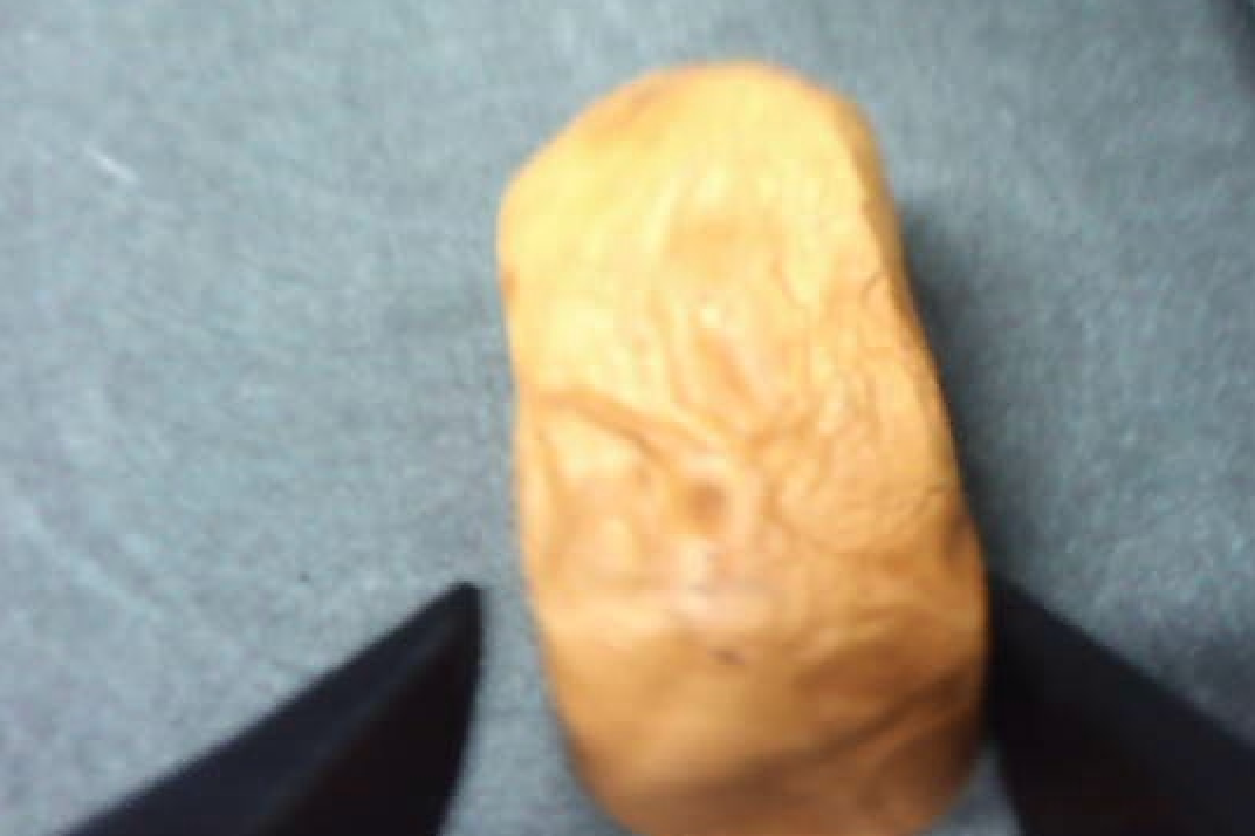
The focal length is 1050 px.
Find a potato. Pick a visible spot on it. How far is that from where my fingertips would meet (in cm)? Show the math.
Where the fingertips would meet: pixel (734, 615), depth ≈ 12.3 cm
Potato: pixel (745, 556), depth ≈ 10.3 cm
Ahead = object depth − fingertip depth = 10.3 − 12.3 = -2.0 cm
Right of the fingertips ≈ 0.1 cm
Down from the fingertips ≈ -1.1 cm
Distance = √(ahead² + right² + down²) = √((-2.0)² + 0.1² + (-1.1)²) = 2.3 cm
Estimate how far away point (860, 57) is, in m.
0.171
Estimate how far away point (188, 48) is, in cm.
16.8
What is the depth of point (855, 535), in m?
0.104
